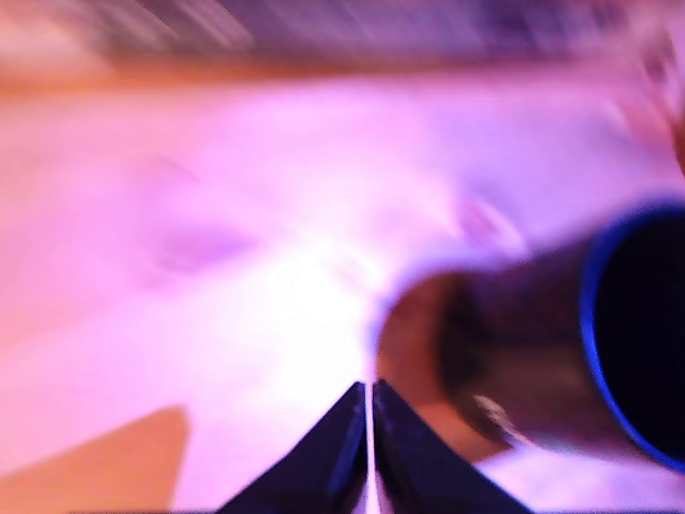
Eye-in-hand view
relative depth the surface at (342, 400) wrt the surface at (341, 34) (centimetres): -12.6
